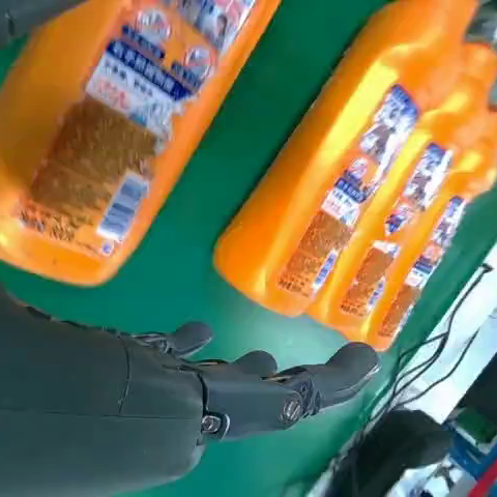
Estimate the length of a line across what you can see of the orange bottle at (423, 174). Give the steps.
Real size ≈ 26.3 cm
Opposite edges: (334, 329), (494, 53)
Size in pixels = √((494 − 334)² + (329 − 53)²) = 319 px
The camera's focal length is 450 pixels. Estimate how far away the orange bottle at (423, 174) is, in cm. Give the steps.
Depth = focal length × real size ÷ size in pixels = 450 × 26.3 ÷ 319 = 37.1 cm
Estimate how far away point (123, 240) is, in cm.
22.3
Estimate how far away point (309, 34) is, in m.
0.302
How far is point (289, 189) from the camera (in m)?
0.306
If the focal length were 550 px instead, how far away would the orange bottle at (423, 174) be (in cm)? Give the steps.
Depth = focal length × real size ÷ size in pixels = 550 × 26.3 ÷ 319 = 45.3 cm
